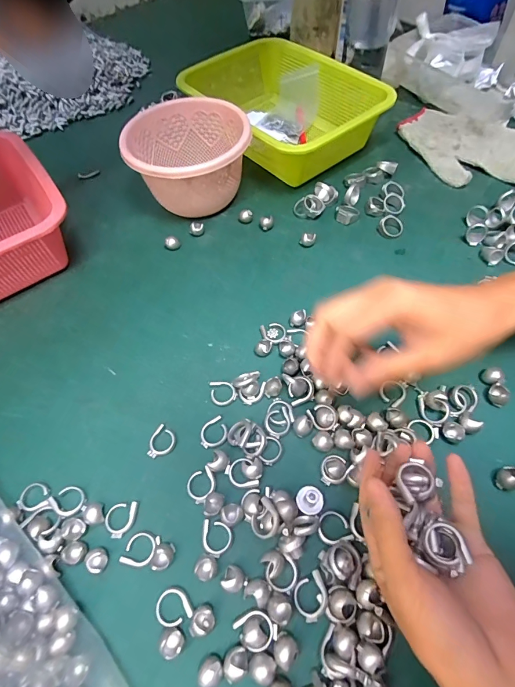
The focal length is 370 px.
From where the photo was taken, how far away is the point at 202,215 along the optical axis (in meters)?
0.477

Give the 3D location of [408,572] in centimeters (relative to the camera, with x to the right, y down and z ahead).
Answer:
(8.0, 12.1, 19.6)

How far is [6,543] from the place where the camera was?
270mm

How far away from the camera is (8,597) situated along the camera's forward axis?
0.249 m

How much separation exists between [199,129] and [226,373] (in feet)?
1.135

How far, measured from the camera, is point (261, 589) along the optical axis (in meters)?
0.255

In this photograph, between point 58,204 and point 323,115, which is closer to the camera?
point 58,204

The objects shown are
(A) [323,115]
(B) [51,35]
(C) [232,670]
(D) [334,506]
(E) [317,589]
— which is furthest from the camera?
(B) [51,35]

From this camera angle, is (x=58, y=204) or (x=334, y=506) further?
(x=58, y=204)

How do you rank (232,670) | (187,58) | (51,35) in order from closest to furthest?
1. (232,670)
2. (51,35)
3. (187,58)

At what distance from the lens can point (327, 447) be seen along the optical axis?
304 mm

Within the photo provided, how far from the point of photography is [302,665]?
23.9 cm

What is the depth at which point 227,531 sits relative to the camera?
28.1 cm

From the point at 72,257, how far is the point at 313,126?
40.6 centimetres

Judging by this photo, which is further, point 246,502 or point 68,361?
point 68,361

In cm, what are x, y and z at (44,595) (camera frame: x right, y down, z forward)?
(-14.5, 17.1, 25.2)

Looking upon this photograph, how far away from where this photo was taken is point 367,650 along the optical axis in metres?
0.230

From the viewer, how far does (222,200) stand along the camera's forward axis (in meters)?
0.459

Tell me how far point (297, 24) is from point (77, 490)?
2.731 ft

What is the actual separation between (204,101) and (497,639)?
0.560 meters

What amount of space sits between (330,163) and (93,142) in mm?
379

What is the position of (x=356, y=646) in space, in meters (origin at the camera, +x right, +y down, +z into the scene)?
(0.063, 0.191, 0.233)

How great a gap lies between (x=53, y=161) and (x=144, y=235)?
24.0cm
